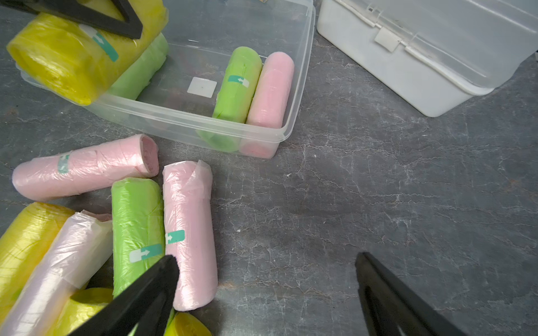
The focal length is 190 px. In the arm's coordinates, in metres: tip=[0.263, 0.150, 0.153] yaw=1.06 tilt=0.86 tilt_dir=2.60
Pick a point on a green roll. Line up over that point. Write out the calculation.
Green roll: at (137, 195)
Spot straight below the gripper: (262, 256)
Offset right in the picture ≈ -0.137 m
Offset up in the picture ≈ 0.056 m
Picture right, in the arm's axes = (cos(yaw), sin(yaw)) = (cos(1.06), sin(1.06)) = (0.489, 0.872)
Picture up, in the arm's axes = (-sin(yaw), cos(yaw)) = (-0.872, 0.489)
Move = offset right · picture right + offset up · picture up = -0.137 · (0.489, 0.872) + 0.056 · (-0.872, 0.489) = (-0.116, -0.092) m
New position = tip + move = (0.263, 0.150) + (-0.116, -0.092) = (0.147, 0.058) m
Distance to move = √((-0.116)² + (-0.092)²) = 0.148 m
Lined up before moving (within 0.02 m)? 0.148 ≥ 0.02, so no
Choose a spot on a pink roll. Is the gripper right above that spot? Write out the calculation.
Pink roll: at (77, 172)
Spot straight below the gripper: (262, 256)
Offset right in the picture ≈ -0.209 m
Offset up in the picture ≈ 0.080 m
Picture right, in the arm's axes = (cos(yaw), sin(yaw)) = (cos(1.06), sin(1.06)) = (0.489, 0.872)
Picture up, in the arm's axes = (-sin(yaw), cos(yaw)) = (-0.872, 0.489)
Move = offset right · picture right + offset up · picture up = -0.209 · (0.489, 0.872) + 0.080 · (-0.872, 0.489) = (-0.172, -0.143) m
New position = tip + move = (0.263, 0.150) + (-0.172, -0.143) = (0.091, 0.007) m
Distance to move = √((-0.172)² + (-0.143)²) = 0.224 m
Lined up (within 0.02 m)? 0.224 ≥ 0.02, so no
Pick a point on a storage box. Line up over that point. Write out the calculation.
Storage box: at (210, 27)
Spot straight below the gripper: (262, 256)
Offset right in the picture ≈ -0.102 m
Offset up in the picture ≈ 0.361 m
Picture right, in the arm's axes = (cos(yaw), sin(yaw)) = (cos(1.06), sin(1.06)) = (0.489, 0.872)
Picture up, in the arm's axes = (-sin(yaw), cos(yaw)) = (-0.872, 0.489)
Move = offset right · picture right + offset up · picture up = -0.102 · (0.489, 0.872) + 0.361 · (-0.872, 0.489) = (-0.365, 0.088) m
New position = tip + move = (0.263, 0.150) + (-0.365, 0.088) = (-0.102, 0.238) m
Distance to move = √((-0.365)² + 0.088²) = 0.375 m
Lined up before moving (within 0.02 m)? 0.375 ≥ 0.02, so no
